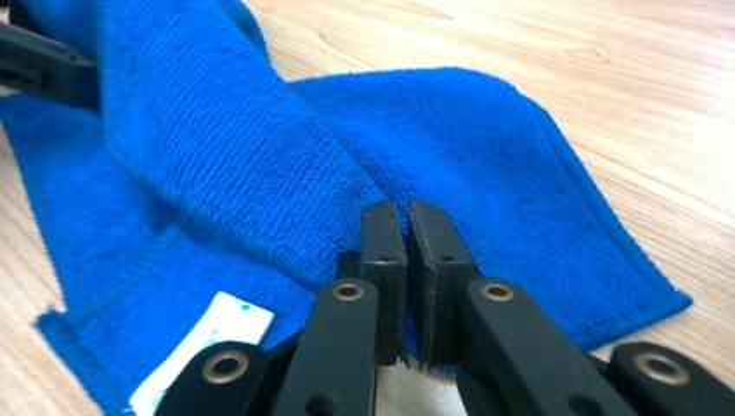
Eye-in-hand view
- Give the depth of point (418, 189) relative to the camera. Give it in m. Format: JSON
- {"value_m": 0.122}
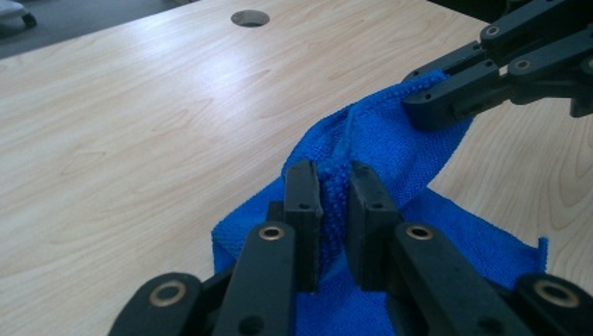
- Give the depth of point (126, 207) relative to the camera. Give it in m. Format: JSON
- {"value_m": 0.203}
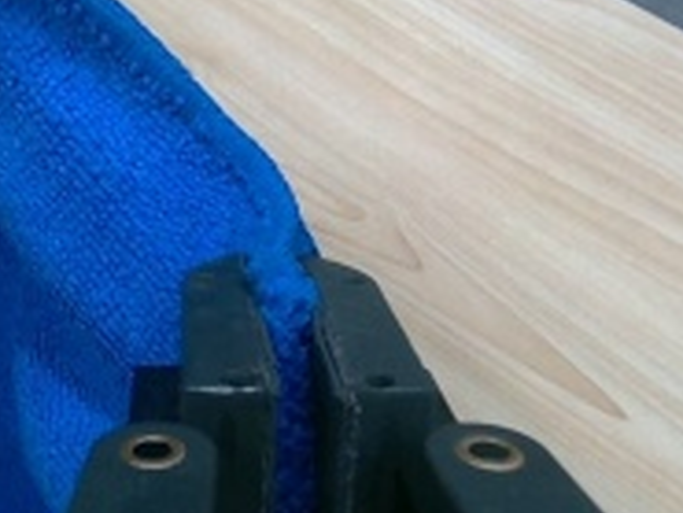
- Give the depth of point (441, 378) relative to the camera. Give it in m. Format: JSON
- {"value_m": 0.240}
